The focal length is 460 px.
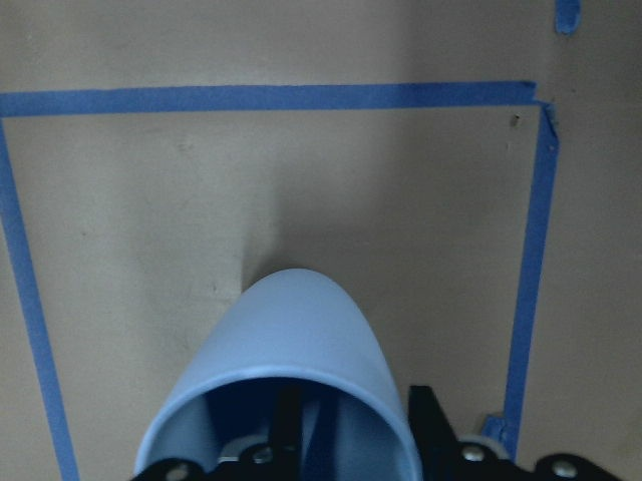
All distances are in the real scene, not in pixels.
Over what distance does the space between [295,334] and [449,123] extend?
11.7cm

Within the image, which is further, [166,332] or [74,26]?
[166,332]

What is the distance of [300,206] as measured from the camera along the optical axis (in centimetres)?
20.8

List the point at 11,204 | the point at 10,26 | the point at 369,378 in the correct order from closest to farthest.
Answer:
the point at 369,378, the point at 10,26, the point at 11,204

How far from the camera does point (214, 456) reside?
15.9 centimetres

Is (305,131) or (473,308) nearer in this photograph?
(305,131)

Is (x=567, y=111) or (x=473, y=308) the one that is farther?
(x=473, y=308)

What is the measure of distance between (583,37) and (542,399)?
17.4 centimetres

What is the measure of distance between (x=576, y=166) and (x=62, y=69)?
8.72 inches

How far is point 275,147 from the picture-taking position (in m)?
0.200

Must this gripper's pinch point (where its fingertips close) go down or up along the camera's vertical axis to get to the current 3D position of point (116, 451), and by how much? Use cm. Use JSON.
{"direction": "down", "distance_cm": 5.6}

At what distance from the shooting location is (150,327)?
8.94 inches

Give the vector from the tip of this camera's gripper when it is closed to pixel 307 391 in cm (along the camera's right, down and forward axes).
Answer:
(-1.9, 0.5, 3.3)

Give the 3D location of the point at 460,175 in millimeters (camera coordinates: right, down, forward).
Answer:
(60, -28, 204)

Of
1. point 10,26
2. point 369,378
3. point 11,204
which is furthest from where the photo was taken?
point 11,204

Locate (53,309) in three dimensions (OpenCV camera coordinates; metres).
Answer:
(-0.131, 0.034, 0.224)

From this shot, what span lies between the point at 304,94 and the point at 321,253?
0.070 metres

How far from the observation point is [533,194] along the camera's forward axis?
0.678 ft

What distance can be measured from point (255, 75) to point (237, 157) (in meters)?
0.035

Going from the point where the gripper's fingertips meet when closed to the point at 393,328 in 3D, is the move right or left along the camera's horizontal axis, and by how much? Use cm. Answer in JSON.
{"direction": "right", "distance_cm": 2.2}

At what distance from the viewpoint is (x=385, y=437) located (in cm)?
15.3

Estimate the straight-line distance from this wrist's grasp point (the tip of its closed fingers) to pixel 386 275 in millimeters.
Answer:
73

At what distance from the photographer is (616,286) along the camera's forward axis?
0.724 ft

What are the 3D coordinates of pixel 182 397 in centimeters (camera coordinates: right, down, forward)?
(-3.6, 3.9, 11.6)

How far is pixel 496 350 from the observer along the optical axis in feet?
0.758

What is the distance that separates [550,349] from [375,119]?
14.4cm

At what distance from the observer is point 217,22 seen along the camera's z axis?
185 mm
